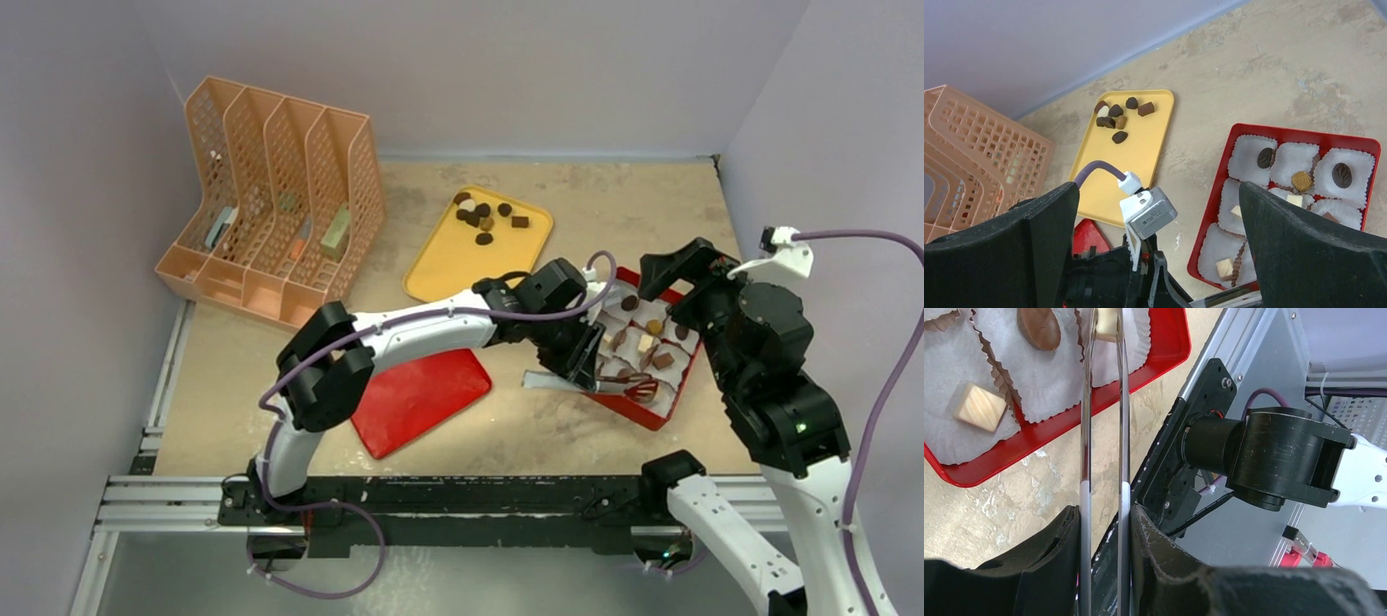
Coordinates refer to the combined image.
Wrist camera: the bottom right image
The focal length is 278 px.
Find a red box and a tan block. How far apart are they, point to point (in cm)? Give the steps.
Red box: at (1056, 430), depth ≈ 17.4 cm
Tan block: at (978, 407), depth ≈ 17.5 cm
Difference in the image plane ≈ 5.3 cm
Depth difference = 17.5 - 17.4 = 0.1 cm
Distance = sqrt(difference in the image plane^2 + depth difference^2) = sqrt(5.3^2 + 0.1^2) = 5.3 cm
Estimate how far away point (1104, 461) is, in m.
0.276
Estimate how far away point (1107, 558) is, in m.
0.305
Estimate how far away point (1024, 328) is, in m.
0.185
